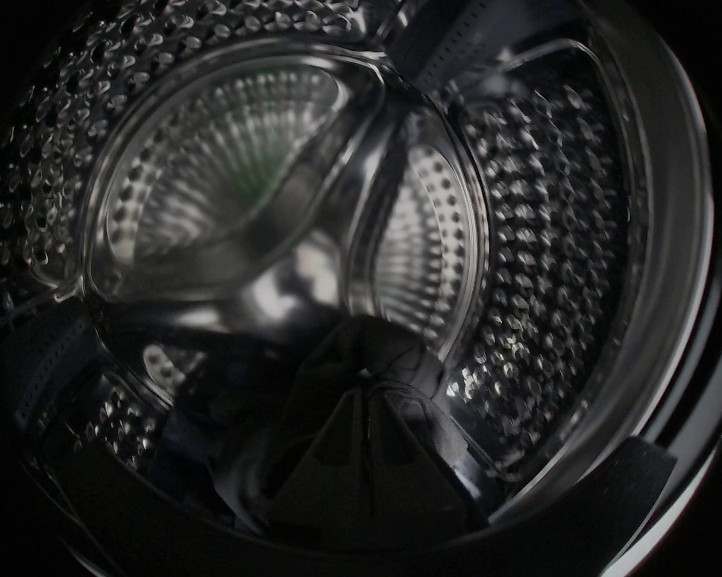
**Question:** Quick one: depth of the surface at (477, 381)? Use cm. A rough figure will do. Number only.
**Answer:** 24

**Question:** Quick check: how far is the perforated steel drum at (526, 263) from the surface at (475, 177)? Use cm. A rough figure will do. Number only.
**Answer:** 12

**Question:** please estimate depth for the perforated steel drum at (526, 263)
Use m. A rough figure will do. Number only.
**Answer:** 0.18

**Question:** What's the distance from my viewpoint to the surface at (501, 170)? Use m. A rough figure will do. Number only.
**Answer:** 0.17

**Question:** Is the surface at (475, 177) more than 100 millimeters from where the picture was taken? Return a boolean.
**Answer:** true

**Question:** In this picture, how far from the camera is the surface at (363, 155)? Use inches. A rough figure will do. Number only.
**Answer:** 6

